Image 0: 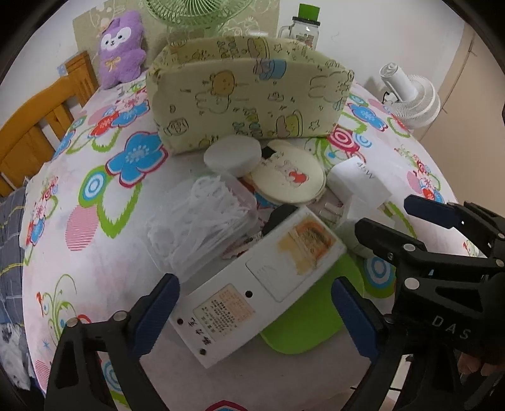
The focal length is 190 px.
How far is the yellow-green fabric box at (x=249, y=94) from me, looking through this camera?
141 millimeters
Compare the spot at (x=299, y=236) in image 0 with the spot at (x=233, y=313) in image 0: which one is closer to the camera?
The spot at (x=233, y=313) in image 0
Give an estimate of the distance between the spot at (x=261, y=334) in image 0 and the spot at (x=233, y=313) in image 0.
33 millimeters
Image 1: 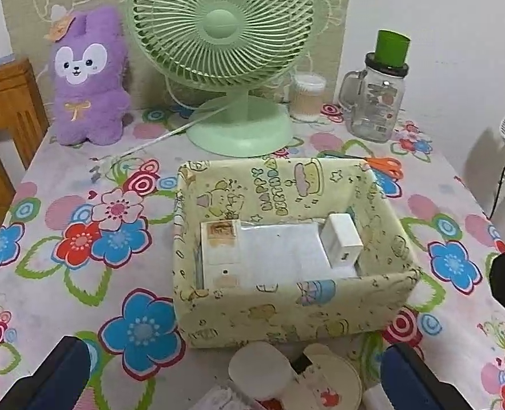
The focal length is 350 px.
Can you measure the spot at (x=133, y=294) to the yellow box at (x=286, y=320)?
167 millimeters
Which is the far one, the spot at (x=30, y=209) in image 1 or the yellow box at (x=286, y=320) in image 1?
The spot at (x=30, y=209) in image 1
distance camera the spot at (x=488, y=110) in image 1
733 millimeters
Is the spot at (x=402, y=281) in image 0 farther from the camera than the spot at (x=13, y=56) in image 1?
Nope
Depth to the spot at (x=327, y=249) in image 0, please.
122 millimeters
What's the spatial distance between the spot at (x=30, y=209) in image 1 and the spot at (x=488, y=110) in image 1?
996 millimeters
